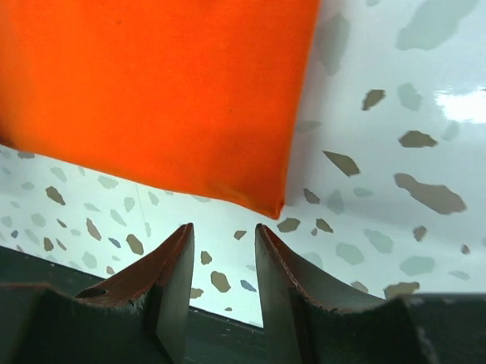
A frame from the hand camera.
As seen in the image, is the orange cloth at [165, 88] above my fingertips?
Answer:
Yes
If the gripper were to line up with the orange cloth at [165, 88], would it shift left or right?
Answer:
Left
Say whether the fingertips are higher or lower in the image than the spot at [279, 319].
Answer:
Higher
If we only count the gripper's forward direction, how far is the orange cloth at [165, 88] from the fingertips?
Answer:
0.048 m
